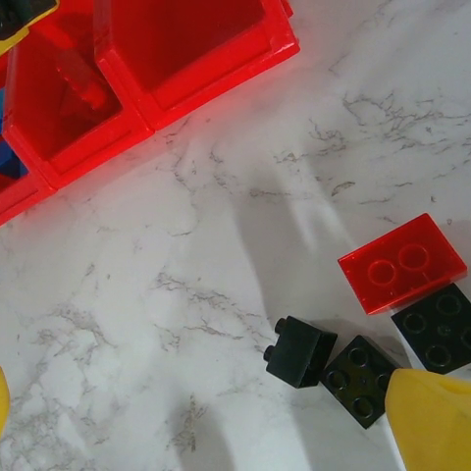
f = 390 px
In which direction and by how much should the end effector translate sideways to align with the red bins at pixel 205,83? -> right 0.4 cm
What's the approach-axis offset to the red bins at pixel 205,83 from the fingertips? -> 22.4 cm
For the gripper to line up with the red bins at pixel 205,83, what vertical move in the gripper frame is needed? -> up 5.8 cm
